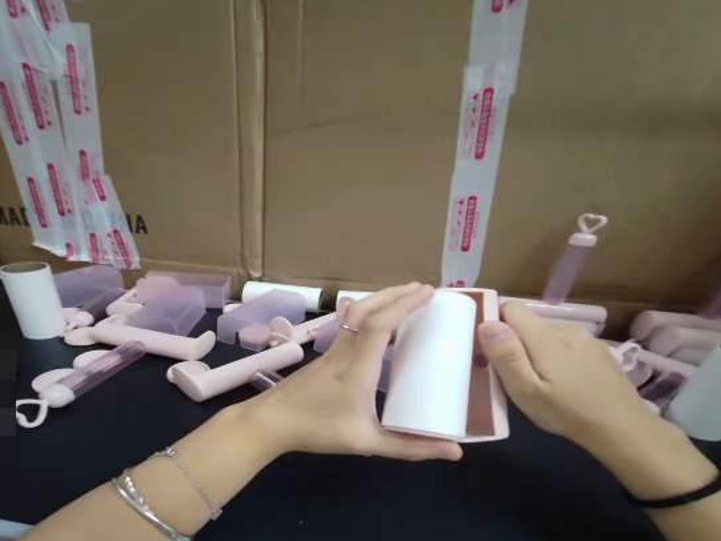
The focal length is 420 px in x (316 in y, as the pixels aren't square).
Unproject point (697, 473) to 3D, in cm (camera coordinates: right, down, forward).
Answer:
(16.4, 13.3, 21.8)

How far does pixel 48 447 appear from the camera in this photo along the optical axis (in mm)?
243

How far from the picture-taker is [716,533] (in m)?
0.200

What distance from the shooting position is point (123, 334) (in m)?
0.381

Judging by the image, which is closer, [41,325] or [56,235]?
[41,325]

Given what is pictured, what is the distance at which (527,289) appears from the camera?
0.538 metres

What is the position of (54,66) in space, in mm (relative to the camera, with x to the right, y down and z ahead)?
(-324, -284, 442)

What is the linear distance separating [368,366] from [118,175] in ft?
1.497

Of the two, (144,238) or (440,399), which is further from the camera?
(144,238)

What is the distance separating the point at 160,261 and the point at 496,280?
1.405 ft

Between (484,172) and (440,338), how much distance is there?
0.323 metres

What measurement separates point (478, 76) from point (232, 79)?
0.241 meters

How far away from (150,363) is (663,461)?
1.285ft

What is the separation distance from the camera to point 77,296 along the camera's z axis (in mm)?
503

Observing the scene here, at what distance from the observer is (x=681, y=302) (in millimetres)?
552

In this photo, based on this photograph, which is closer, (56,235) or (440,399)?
(440,399)

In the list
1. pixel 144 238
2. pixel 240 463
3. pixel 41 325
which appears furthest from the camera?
pixel 144 238

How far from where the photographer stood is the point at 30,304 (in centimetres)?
38.0

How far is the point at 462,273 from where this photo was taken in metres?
0.536

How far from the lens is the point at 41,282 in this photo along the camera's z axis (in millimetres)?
380

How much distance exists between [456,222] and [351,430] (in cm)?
36.5

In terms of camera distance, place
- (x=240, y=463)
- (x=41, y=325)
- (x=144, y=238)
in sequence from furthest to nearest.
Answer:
(x=144, y=238) → (x=41, y=325) → (x=240, y=463)

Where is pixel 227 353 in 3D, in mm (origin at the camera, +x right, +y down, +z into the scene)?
(-136, 113, 408)
